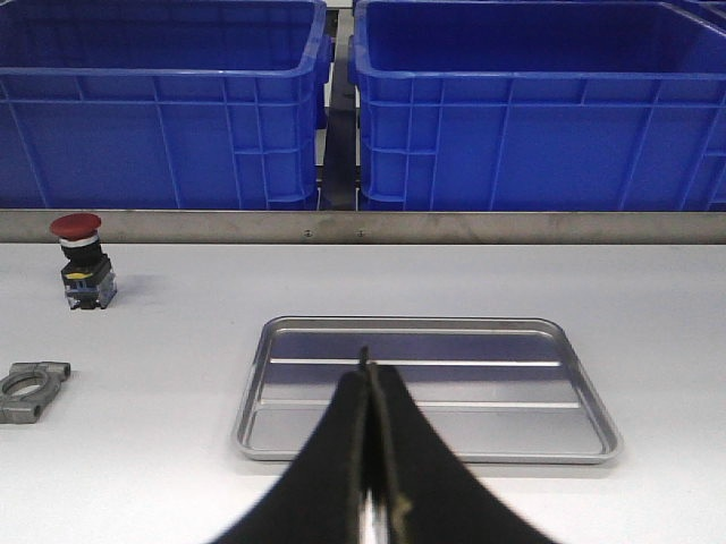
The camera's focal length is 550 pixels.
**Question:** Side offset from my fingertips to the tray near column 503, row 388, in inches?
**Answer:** 3.8 in right

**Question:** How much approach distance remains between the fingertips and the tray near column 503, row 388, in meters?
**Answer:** 0.231 m

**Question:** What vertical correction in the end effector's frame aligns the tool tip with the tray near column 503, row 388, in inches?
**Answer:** 5.8 in down

